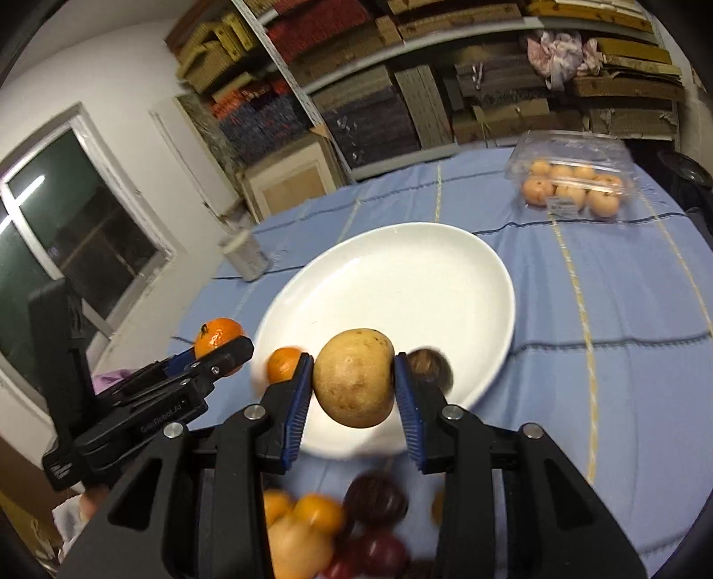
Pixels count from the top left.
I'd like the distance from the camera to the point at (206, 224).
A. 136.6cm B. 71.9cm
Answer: A
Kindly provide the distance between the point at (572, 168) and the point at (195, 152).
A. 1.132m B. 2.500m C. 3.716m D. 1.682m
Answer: D
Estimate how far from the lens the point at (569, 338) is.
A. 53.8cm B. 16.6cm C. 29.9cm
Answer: B
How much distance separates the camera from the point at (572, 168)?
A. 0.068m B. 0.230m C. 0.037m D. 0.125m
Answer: B
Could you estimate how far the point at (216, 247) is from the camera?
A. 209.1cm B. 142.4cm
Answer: B
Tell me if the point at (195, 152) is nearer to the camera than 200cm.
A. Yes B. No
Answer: A
